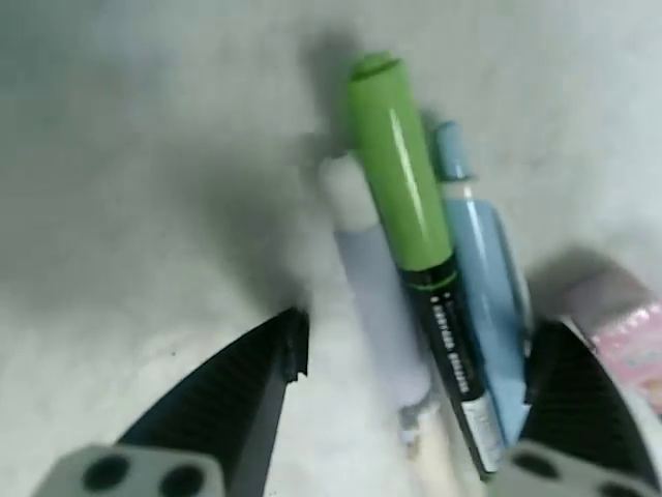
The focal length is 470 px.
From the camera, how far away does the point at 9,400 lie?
0.152 m

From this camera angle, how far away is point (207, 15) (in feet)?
0.340

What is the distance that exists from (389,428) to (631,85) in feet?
0.412

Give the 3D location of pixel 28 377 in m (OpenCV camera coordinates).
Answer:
(-0.099, 0.040, 0.147)

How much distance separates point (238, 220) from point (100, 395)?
3.08 inches

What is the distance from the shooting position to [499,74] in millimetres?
113

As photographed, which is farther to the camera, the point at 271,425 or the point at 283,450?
the point at 283,450

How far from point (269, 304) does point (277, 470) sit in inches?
2.80

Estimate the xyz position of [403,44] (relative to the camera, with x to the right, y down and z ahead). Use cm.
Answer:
(1.5, -4.8, 10.9)

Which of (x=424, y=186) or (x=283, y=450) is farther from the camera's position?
(x=283, y=450)

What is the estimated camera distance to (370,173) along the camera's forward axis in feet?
0.374

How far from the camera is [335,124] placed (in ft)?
0.381

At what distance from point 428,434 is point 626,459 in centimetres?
7.4

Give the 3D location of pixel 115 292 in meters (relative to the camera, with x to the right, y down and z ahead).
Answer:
(-0.064, 0.012, 0.133)

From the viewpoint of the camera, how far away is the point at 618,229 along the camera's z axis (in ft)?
0.433

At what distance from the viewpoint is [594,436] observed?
0.279ft

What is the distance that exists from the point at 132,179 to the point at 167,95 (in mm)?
24

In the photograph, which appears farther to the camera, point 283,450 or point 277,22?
point 283,450

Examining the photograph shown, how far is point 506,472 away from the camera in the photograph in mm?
74

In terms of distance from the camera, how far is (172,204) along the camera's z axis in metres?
0.122

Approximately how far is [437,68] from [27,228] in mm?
113
